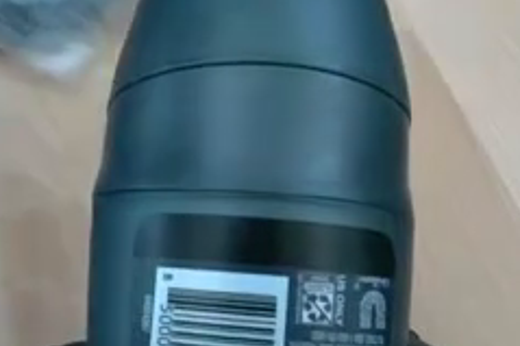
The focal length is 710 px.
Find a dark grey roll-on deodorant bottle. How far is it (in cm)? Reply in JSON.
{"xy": [249, 212], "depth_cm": 8.0}
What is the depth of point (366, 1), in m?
0.094
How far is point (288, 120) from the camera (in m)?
0.083
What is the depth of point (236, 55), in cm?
8.5
